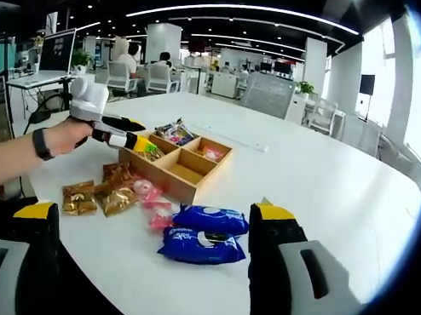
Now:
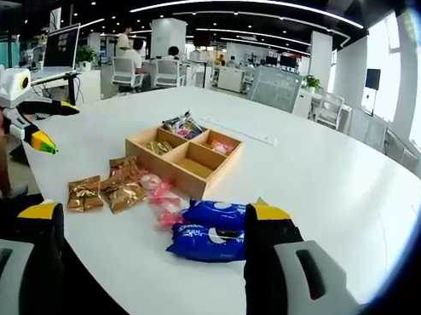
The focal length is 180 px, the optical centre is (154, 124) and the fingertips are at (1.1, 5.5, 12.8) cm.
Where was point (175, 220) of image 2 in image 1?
[165, 224]
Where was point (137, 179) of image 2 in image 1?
[130, 184]
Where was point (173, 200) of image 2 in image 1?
[164, 204]
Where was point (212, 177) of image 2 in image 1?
[202, 183]
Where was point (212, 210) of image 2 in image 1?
[201, 215]
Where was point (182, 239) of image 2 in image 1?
[172, 242]
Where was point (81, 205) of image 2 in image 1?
[75, 209]
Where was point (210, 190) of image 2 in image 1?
[200, 195]
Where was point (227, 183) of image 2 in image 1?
[216, 189]
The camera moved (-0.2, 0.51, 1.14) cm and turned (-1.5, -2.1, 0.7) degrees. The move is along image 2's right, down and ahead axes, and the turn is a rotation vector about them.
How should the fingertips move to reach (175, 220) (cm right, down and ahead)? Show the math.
Match in image 1: (165, 224)
Lens distortion: too large to triangulate
Depth by eye ≈ 22.9 cm
Right of the camera ≈ 3.0 cm
Down from the camera ≈ 13.8 cm
From the fingertips = (right, down, depth) - fingertips = (3.0, 13.8, 22.9) - (1.1, 5.5, 12.8) = (1.9, 8.3, 10.1) cm
Between the fingers? no
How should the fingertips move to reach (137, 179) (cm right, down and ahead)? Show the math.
Match in image 1: (130, 184)
Lens distortion: small
Without the rotation = (130, 184) rotated by (1.5, 2.1, -0.7) degrees = (138, 179)
Parallax in x = 138 - 137 = 1 px, too small to triangulate
Depth by eye ≈ 31.2 cm
Right of the camera ≈ -3.0 cm
Down from the camera ≈ 9.9 cm
From the fingertips = (right, down, depth) - fingertips = (-3.0, 9.9, 31.2) - (1.1, 5.5, 12.8) = (-4.1, 4.4, 18.4) cm
Between the fingers? no
